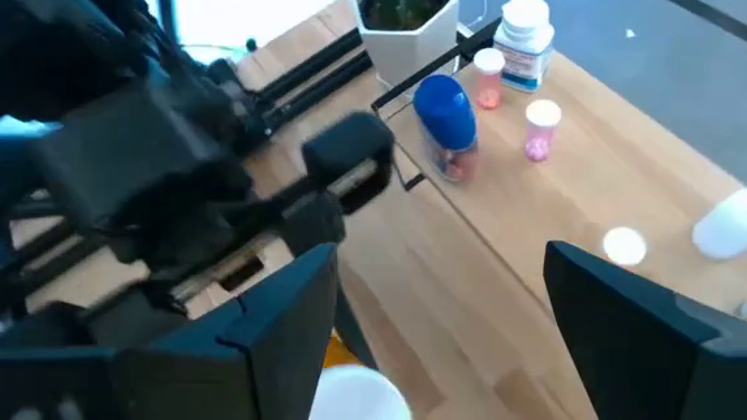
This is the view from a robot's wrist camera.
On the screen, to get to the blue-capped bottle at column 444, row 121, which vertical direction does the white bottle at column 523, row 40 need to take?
Down.
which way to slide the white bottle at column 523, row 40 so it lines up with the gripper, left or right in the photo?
Left.
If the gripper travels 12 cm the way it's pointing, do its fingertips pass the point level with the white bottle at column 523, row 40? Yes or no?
No.
